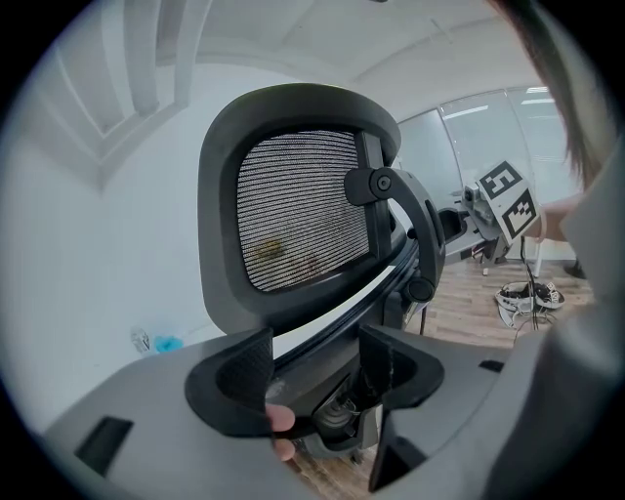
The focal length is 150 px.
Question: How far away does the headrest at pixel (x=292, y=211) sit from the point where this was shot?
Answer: 4.1 inches

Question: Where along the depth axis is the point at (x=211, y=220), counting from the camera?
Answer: 3.4 inches

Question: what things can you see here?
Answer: a black mesh headrest on a curved arm, a hand holding something with black and white markers, some cables, a small blue item and a wood-look floor.

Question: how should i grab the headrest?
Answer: by its solid frame, not the mesh

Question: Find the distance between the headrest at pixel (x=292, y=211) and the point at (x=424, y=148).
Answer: 105.2 inches

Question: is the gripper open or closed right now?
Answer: it's open

